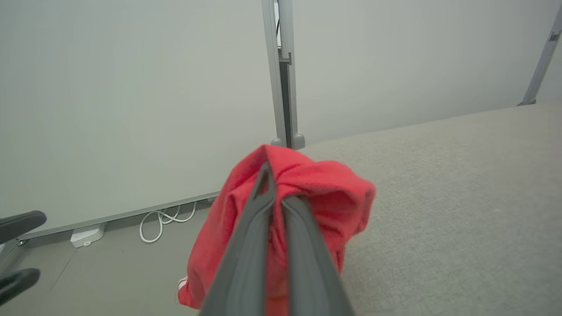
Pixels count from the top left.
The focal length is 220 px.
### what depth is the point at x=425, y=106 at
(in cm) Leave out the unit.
81.8

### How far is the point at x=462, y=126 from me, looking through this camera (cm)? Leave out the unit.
39.9

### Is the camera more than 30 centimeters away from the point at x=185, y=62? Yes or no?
yes

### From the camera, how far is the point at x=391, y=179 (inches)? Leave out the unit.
11.7

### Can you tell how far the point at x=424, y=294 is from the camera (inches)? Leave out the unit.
6.8

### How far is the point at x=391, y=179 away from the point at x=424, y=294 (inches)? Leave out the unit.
6.1

